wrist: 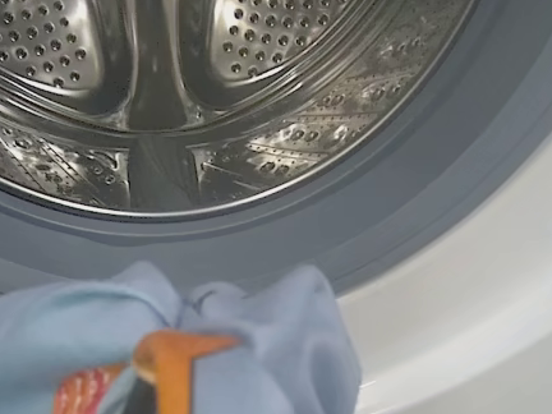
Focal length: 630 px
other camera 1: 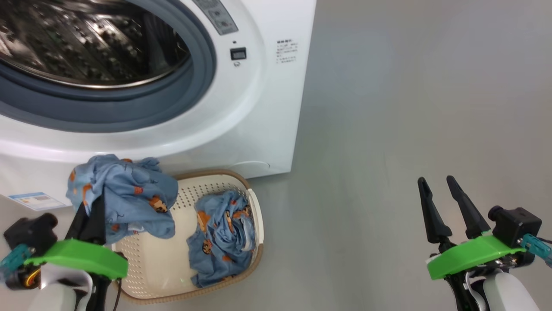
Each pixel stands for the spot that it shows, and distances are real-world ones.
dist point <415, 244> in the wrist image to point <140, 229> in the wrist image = 126 millimeters
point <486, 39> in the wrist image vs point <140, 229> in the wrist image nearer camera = point <486, 39> in the wrist image
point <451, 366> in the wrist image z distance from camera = 319 millimeters
